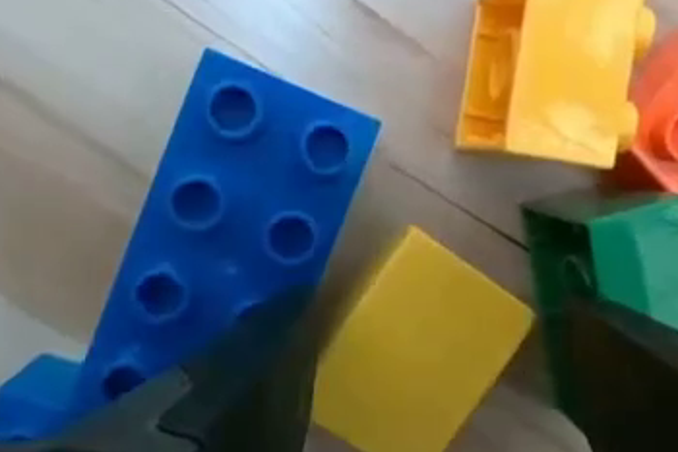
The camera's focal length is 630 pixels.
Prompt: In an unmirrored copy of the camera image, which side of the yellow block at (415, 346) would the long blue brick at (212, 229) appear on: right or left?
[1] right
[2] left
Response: 2

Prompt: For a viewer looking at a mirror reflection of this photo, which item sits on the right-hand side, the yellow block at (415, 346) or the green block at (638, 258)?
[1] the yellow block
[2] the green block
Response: 1

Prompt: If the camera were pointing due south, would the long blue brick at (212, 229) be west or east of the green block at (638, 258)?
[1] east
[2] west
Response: 1

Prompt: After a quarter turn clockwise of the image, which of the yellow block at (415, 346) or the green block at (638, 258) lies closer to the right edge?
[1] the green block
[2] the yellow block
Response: 1

